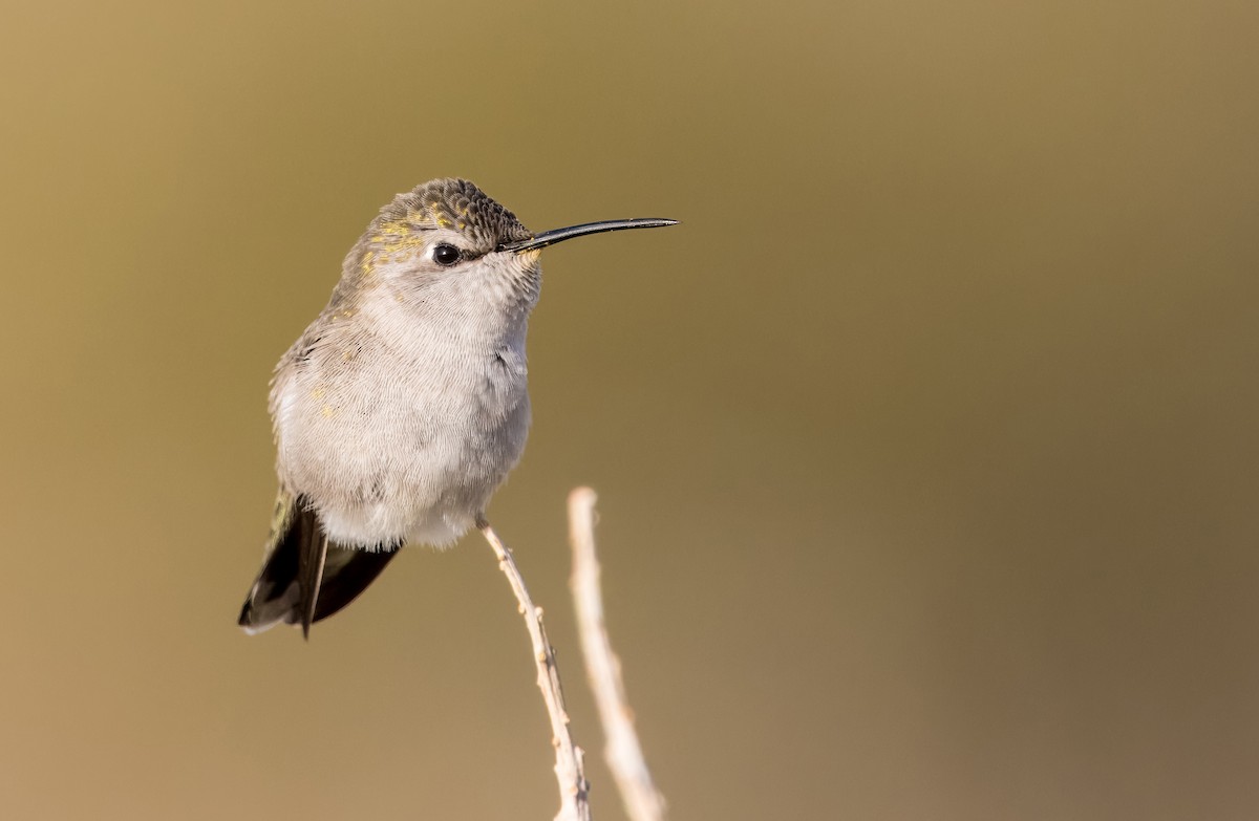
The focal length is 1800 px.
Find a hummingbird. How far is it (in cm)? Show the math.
Pixel: (402, 398)
Edges: (289, 621), (496, 206)
Span in the image = sqrt((496 - 289)**2 + (621 - 206)**2) = 464 px
True span ~ 4.9 cm
Distance from the camera = focal length * true span / span in the image = 1800 * 4.9 / 464 = 19.0 cm
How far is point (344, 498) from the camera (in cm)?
19.1
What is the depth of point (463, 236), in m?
0.188
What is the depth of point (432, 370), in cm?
18.5
